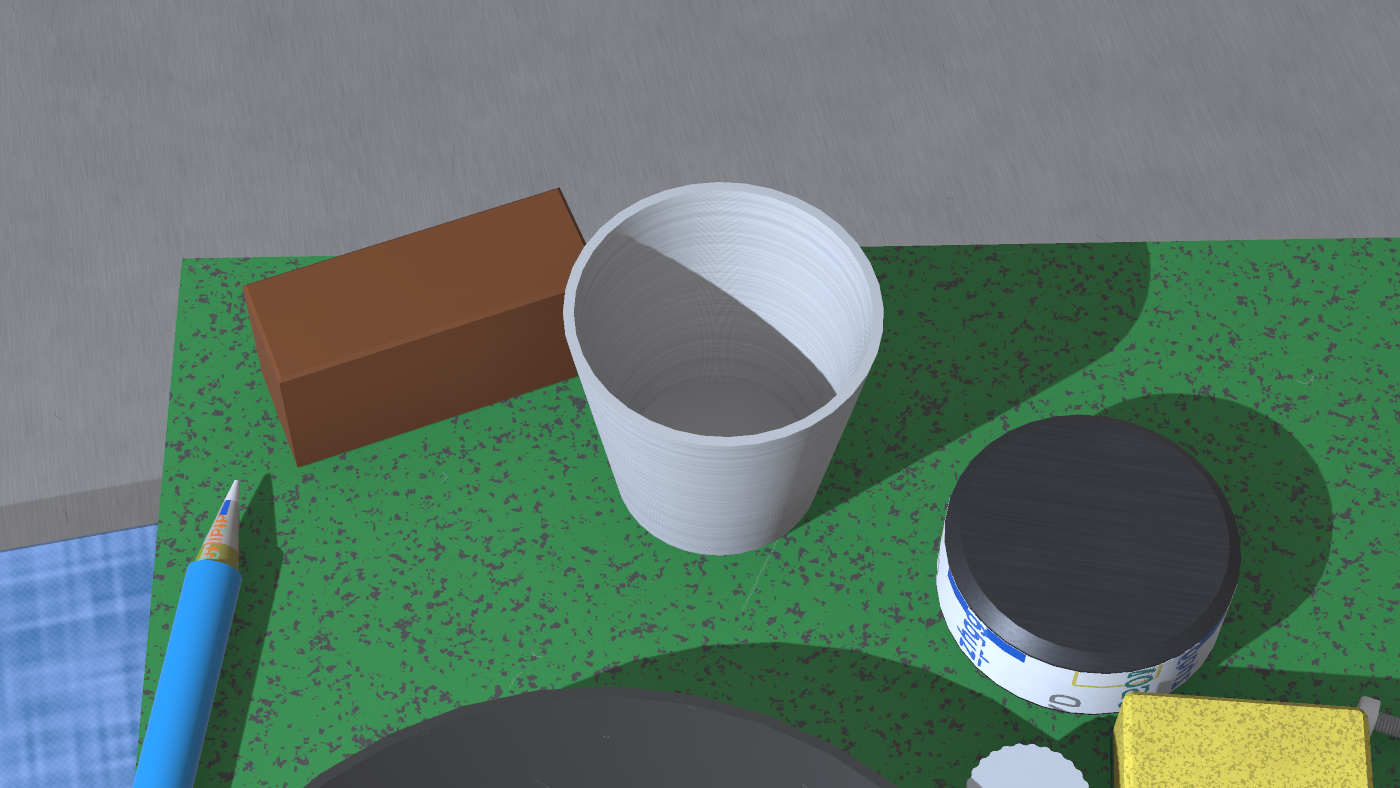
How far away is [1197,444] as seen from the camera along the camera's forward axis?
2.683 feet

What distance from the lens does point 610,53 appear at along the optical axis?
1957 mm

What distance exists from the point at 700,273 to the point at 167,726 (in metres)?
0.202

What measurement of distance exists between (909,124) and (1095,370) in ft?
3.638

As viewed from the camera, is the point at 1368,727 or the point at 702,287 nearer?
the point at 1368,727

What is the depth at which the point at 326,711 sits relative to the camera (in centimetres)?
76.5

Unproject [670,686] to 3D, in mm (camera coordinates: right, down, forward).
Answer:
(-9, 85, 771)

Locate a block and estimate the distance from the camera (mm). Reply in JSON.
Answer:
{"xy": [417, 326], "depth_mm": 778}

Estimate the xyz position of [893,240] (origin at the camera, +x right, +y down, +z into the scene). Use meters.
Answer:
(0.136, -0.108, 1.868)

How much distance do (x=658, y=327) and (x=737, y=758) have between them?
143mm

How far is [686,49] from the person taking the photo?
1.960m

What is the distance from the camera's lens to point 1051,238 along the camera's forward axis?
1871 millimetres

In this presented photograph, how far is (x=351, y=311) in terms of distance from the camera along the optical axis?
781mm

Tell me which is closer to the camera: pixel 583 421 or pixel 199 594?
pixel 199 594

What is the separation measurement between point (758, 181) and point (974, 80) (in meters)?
0.185

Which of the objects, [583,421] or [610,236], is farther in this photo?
[583,421]

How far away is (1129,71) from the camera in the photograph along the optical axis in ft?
6.412

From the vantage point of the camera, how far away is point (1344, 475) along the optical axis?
2.666 ft
